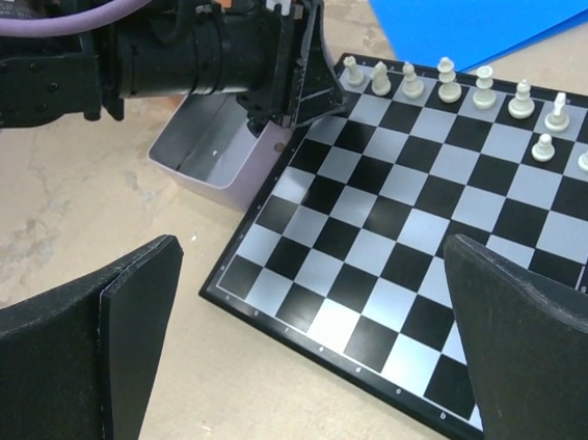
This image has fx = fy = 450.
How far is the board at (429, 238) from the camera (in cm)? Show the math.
True size ≈ 25.2 cm
Endpoints: (348, 379), (505, 109)
Size in the image = √((505 − 348)² + (379 − 109)²) = 312 px
Distance = focal length × true size / size in the image = 450 × 25.2 / 312 = 36.3 cm
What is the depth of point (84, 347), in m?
0.089
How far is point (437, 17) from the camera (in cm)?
46.8
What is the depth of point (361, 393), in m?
0.329
